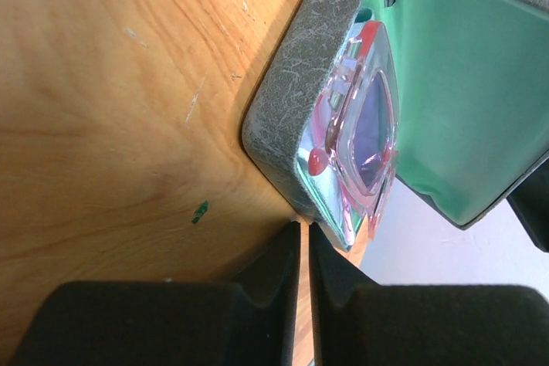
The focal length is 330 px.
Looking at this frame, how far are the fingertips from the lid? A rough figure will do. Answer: 10 cm, roughly.
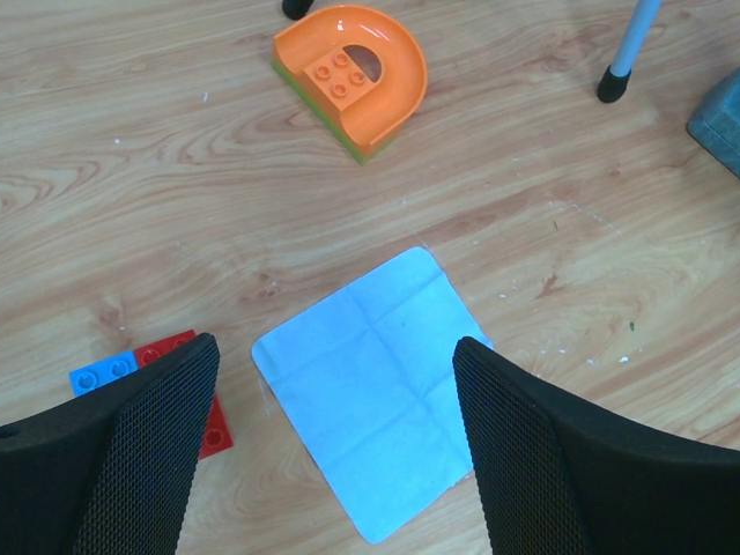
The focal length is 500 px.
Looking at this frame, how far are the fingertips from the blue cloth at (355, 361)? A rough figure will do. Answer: 16 cm, roughly.
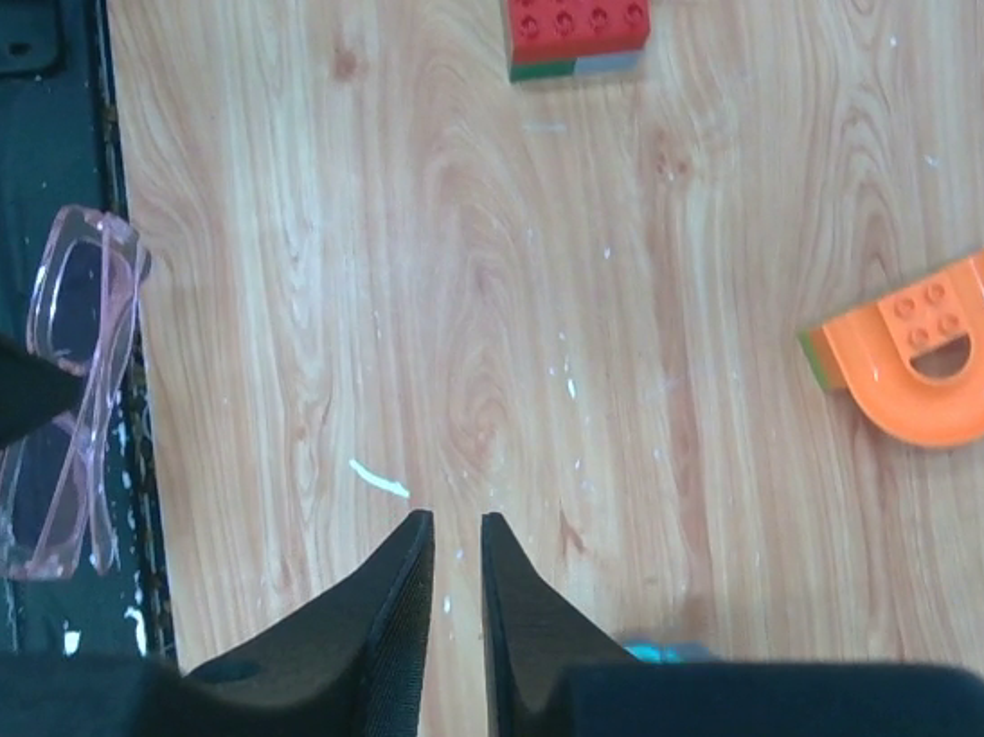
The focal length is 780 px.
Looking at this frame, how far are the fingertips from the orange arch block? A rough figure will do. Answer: 33 cm, roughly.
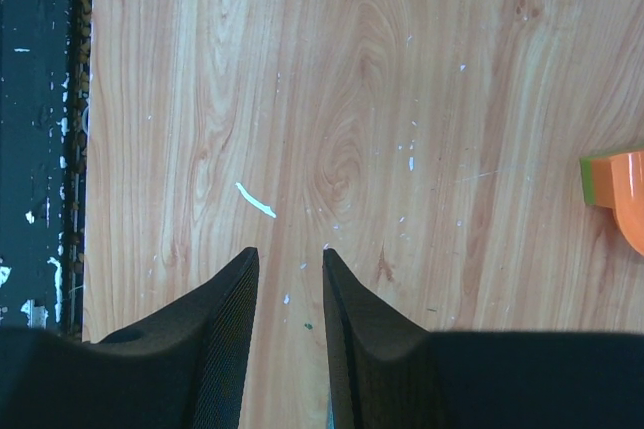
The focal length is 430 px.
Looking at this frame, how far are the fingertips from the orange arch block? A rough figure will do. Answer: 25 cm, roughly.
